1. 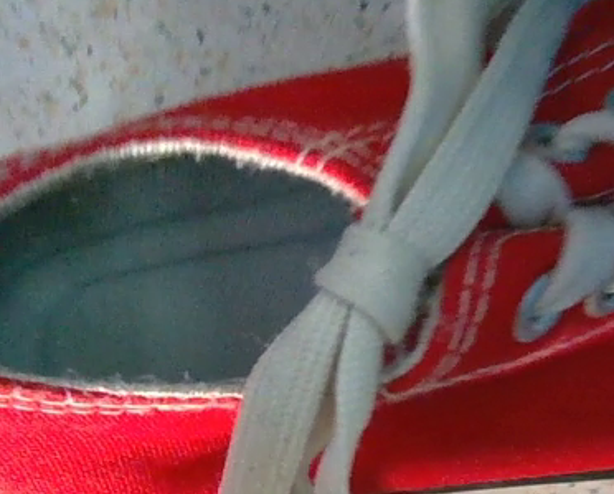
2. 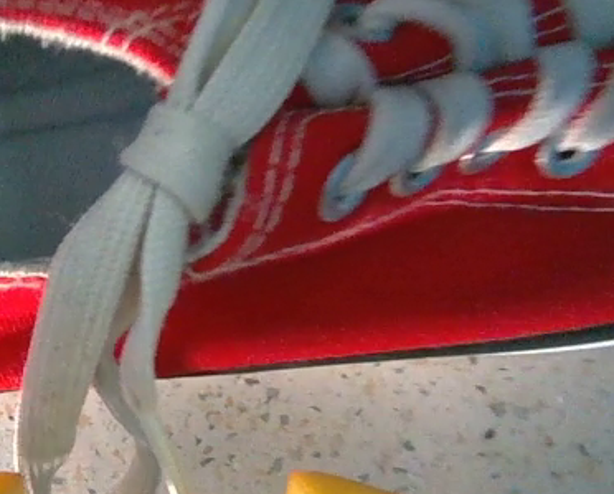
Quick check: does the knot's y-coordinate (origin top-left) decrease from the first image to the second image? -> yes
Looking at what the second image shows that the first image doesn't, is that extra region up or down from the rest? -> down
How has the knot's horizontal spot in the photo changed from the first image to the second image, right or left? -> left
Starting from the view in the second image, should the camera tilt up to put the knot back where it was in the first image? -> yes
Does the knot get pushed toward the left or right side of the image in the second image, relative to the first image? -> left
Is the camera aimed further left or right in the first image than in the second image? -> left
